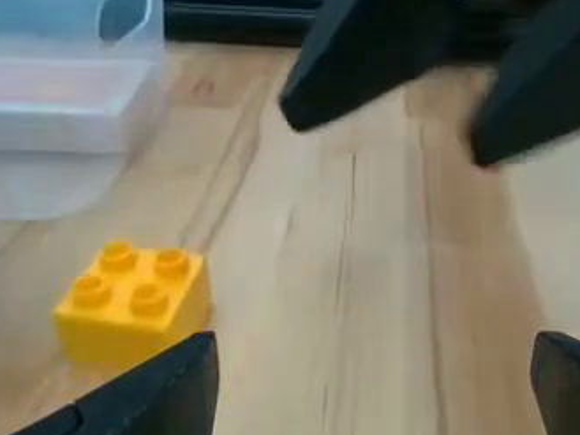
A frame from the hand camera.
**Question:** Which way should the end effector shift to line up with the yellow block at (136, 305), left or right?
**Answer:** left

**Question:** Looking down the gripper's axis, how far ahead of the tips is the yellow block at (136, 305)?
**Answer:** roughly 3.7 cm

